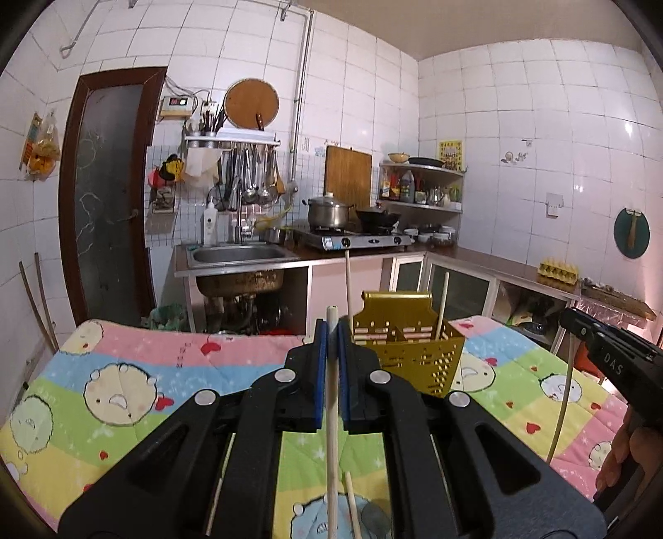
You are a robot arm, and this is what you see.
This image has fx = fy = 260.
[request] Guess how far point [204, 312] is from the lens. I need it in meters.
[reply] About 1.50 m.
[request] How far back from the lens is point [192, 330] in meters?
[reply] 1.05 m or so.
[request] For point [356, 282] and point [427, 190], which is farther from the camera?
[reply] Point [427, 190] is deeper.
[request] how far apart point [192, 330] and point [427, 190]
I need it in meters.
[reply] That's roughly 2.01 m.
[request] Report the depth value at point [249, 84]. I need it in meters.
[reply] That's 1.28 m.
